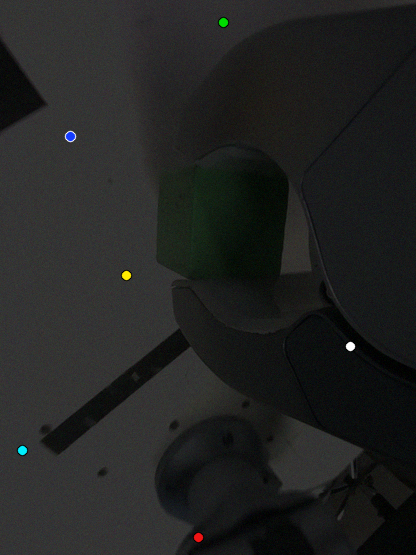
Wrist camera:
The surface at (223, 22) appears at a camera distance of 21.9 centimetres.
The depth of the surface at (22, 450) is 24.1 centimetres.
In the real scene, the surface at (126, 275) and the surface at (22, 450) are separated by 14.8 centimetres, point to point.
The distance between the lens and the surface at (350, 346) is 6.2 centimetres.
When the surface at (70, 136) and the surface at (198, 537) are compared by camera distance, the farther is the surface at (198, 537).
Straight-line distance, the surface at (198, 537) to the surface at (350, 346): 24.9 centimetres.
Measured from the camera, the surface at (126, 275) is 23.8 centimetres away.
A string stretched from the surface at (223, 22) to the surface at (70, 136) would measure 12.5 centimetres.
